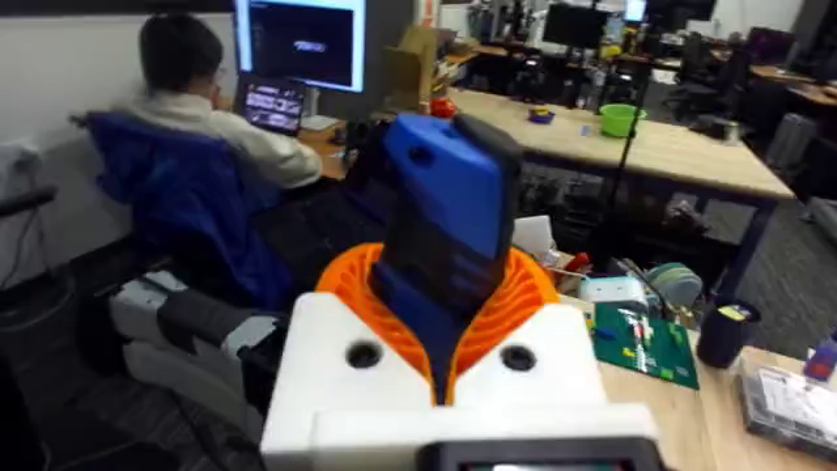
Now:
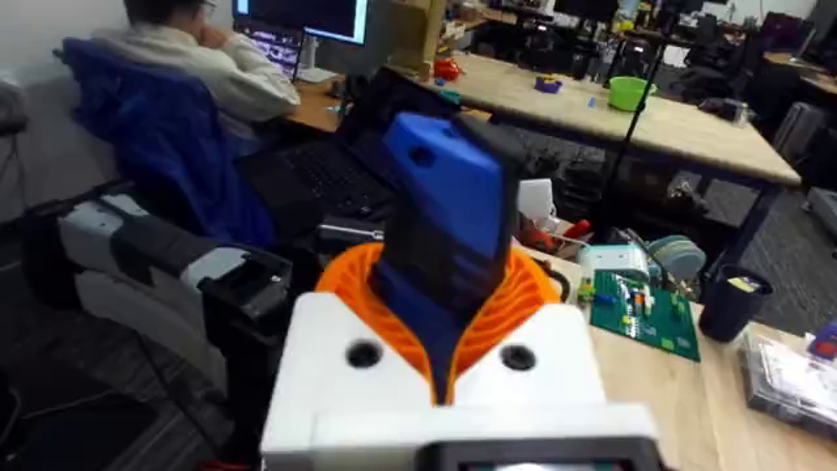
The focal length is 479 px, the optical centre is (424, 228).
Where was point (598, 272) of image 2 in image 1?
[598, 305]
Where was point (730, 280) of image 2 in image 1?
[720, 309]
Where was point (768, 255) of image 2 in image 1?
[773, 269]
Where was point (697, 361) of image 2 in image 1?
[696, 389]
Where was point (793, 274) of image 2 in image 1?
[798, 285]
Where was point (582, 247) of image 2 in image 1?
[582, 280]
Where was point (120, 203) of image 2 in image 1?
[162, 280]
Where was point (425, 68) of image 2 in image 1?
[422, 108]
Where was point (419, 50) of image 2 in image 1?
[415, 91]
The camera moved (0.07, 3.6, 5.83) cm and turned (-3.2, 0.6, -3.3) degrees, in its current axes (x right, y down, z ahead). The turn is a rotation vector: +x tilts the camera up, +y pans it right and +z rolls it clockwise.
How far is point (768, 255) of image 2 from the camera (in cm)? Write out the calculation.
Match in image 1: (773, 269)
Lens distortion: small
Without the rotation = (773, 269) rotated by (3.2, -0.6, 3.3) degrees = (762, 262)
Disparity in y = 262 − 255 = 7 px, too small to triangulate
Depth ≈ 301.4 cm
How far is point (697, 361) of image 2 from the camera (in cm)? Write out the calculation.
Match in image 1: (696, 389)
Lens distortion: small
Without the rotation = (696, 389) rotated by (3.2, -0.6, 3.3) degrees = (676, 374)
Disparity in x = 676 − 697 = -21 px
Pixels from centre = 676 − 424 = 252 px
Depth = (focal length × move right − pixels from centre × move ahead) ÷ disparity = (479 × 0.07 − 252 × 5.83) ÷ (-21) = (33.53 − 1469.16) ÷ (-21) = -1435.63 ÷ (-21) = 68.4 cm
